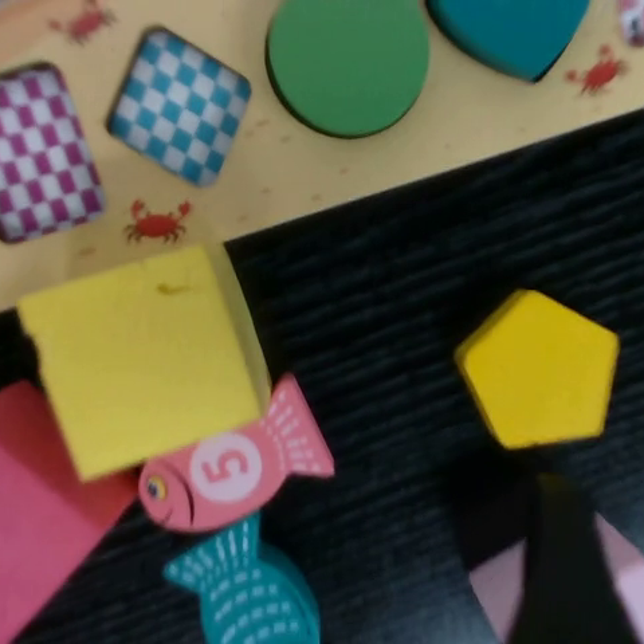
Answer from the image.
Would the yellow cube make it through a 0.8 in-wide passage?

nope

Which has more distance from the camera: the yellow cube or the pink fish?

Between the pink fish and the yellow cube, the object deeper in the scene is the pink fish.

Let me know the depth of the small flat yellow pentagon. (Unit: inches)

From where the picture was taken, the small flat yellow pentagon is about 7.0 in away.

